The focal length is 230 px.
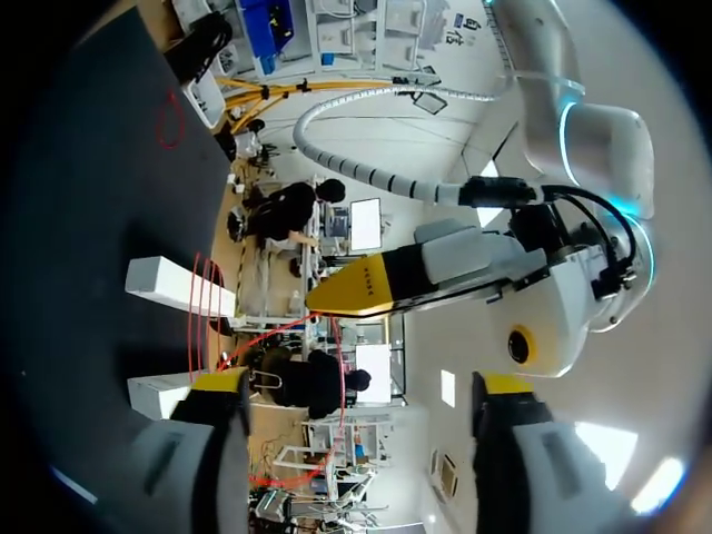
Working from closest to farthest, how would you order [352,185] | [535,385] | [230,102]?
[230,102] → [535,385] → [352,185]

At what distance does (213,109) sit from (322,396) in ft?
7.68

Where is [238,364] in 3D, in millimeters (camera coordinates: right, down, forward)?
(-1222, 911, 1971)

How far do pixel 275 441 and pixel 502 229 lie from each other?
3.76 metres

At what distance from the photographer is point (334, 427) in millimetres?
3963

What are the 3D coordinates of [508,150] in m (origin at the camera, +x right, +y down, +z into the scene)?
(1.432, -1.186, 1.727)

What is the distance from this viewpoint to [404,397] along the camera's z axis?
5.46 metres

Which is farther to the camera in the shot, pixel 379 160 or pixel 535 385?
pixel 379 160

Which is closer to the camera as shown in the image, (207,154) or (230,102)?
(207,154)

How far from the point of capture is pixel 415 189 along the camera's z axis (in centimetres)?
9.3

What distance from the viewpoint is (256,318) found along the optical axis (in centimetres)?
197.1

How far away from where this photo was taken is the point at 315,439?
3850 mm

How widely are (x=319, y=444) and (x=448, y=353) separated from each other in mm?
3185

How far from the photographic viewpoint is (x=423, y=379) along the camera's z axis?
4.73 m

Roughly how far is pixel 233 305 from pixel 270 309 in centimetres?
268.9

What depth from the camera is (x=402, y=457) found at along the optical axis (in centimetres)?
381.7

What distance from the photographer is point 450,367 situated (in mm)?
3446

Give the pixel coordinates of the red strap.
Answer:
(274, 333)
